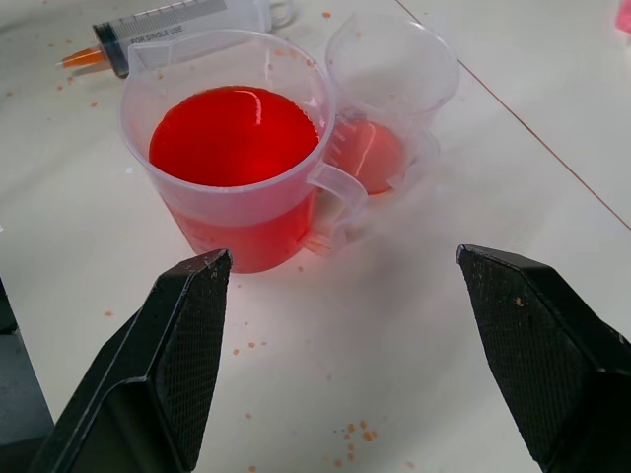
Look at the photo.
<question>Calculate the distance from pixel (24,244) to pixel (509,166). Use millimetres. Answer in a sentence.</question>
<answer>My estimate is 339 millimeters.</answer>
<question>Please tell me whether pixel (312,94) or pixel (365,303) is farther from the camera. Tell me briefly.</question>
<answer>Pixel (365,303), by depth.</answer>
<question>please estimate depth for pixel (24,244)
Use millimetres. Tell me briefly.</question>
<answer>235 millimeters, roughly.</answer>
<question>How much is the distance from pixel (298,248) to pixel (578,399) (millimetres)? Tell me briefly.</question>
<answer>Roughly 188 millimeters in a straight line.</answer>
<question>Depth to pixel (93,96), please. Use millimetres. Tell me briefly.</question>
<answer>Maybe 289 millimeters.</answer>
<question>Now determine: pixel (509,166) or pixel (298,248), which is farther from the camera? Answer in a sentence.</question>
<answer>Pixel (509,166) is the farther one.</answer>
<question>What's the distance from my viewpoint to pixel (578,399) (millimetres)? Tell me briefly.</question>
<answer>Roughly 60 millimeters from the viewpoint.</answer>
